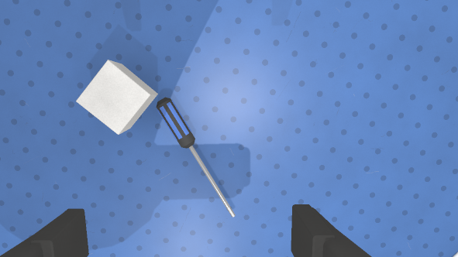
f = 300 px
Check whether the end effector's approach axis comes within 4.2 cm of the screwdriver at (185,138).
Yes.
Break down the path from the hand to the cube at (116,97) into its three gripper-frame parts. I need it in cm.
left 5.7, up 4.9 and forward 10.0
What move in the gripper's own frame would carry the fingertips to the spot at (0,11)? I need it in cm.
left 15.5, up 11.3 and forward 13.6
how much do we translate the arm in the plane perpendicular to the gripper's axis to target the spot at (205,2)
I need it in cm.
right 0.5 and up 12.0
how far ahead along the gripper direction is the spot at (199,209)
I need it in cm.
13.6
